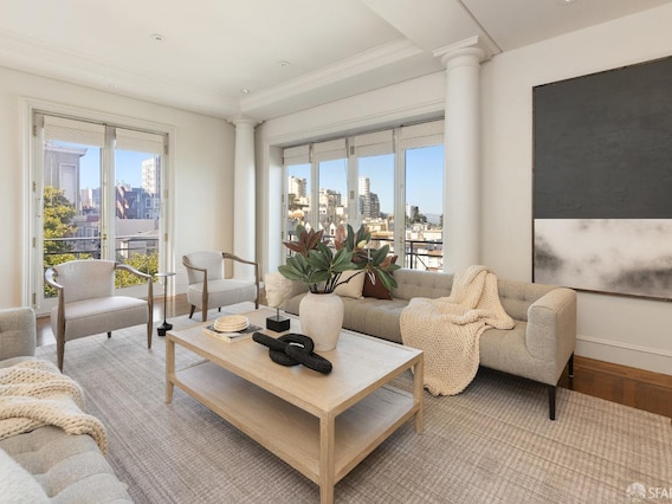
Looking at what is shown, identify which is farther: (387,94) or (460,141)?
(387,94)

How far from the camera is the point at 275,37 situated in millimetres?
3463

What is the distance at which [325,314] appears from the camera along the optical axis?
195 cm

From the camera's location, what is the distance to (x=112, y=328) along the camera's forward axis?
9.24ft

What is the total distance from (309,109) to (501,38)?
8.76ft

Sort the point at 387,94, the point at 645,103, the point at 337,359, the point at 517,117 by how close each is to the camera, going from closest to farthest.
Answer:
1. the point at 337,359
2. the point at 645,103
3. the point at 517,117
4. the point at 387,94

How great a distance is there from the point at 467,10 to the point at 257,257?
175 inches

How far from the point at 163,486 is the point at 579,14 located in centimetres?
411

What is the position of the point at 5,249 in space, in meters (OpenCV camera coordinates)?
(-3.65, -0.03, 3.84)

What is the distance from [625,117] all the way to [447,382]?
2.50 m

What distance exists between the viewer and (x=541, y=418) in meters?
2.11

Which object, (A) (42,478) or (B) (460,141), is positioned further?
(B) (460,141)

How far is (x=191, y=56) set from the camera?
3.84 meters

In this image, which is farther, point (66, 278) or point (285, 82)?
point (285, 82)

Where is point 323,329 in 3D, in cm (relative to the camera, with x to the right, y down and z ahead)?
(-7, 43, 196)

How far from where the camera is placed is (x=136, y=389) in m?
2.34

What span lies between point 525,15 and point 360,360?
2.96 metres

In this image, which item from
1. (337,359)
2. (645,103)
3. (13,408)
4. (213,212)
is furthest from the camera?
(213,212)

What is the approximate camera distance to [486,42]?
323 centimetres

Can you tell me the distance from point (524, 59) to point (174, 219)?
15.4 ft

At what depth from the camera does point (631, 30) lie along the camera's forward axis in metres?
2.83

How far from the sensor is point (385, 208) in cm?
469

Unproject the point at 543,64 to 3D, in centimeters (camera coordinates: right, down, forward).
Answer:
(185, -167, 322)
